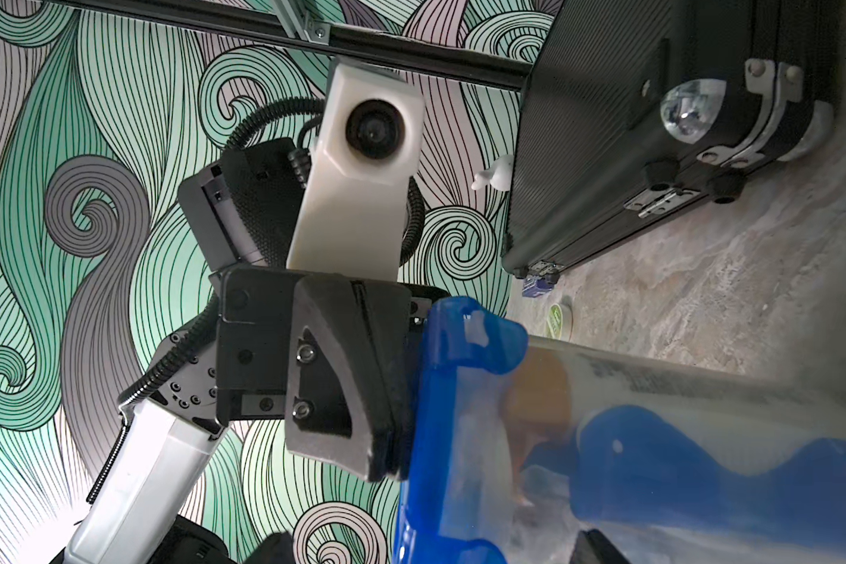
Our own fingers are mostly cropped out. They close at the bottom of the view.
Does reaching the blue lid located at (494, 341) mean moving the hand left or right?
right
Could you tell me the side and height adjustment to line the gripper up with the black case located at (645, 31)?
right 0.106 metres and up 0.120 metres
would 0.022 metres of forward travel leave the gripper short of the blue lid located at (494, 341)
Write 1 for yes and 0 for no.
1
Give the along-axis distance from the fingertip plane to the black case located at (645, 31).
about 0.173 metres
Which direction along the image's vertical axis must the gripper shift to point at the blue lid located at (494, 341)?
up
